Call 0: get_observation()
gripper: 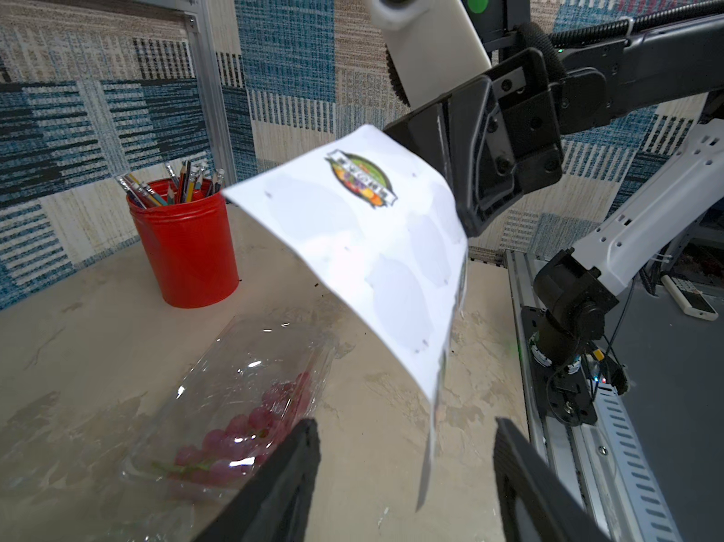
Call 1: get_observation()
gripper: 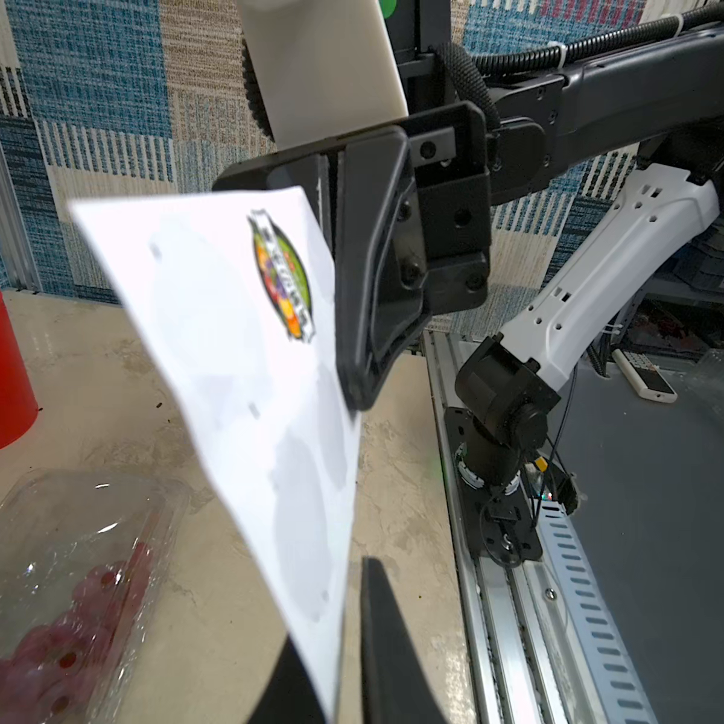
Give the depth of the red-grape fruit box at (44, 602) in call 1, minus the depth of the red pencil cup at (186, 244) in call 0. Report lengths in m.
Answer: -0.097
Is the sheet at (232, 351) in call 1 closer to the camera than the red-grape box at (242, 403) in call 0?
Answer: yes
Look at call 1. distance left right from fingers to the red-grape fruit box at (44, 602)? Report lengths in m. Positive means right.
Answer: -0.234
